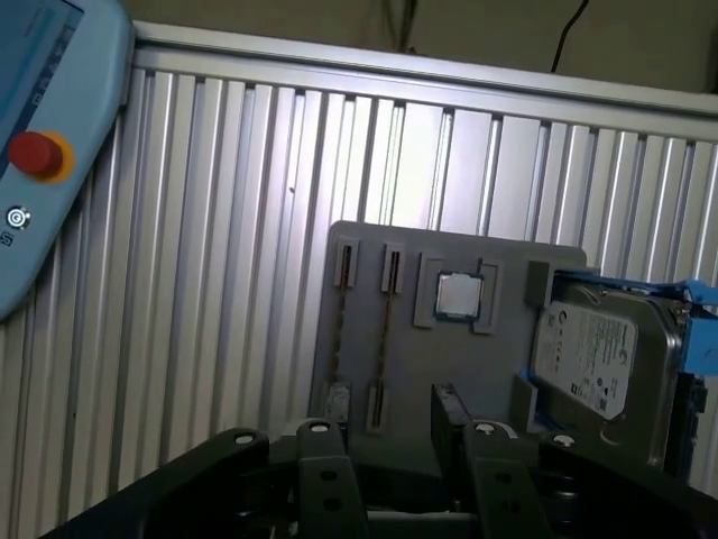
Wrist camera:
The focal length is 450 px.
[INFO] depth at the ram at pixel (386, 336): 35.0 cm
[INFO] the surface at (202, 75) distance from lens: 34.9 cm
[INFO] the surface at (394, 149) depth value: 35.2 cm
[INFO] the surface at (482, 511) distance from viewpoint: 7.9 cm
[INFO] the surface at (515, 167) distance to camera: 35.3 cm
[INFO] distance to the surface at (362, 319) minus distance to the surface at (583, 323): 6.9 cm
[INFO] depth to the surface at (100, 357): 36.8 cm
